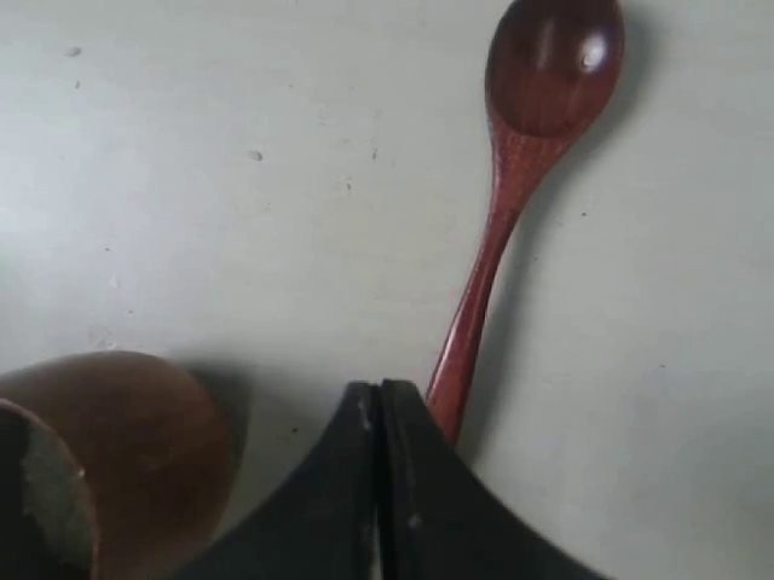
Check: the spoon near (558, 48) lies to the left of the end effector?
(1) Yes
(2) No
(2) No
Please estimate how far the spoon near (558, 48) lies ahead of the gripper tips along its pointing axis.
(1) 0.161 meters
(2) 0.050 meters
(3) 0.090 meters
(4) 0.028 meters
(3) 0.090 meters
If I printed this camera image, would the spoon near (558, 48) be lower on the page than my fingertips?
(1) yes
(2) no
(2) no
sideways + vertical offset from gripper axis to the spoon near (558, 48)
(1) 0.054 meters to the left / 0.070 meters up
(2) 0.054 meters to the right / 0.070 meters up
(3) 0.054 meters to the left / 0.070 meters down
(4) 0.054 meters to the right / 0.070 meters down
(2) 0.054 meters to the right / 0.070 meters up
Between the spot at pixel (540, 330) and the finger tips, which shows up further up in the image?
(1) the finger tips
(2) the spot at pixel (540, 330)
(2) the spot at pixel (540, 330)
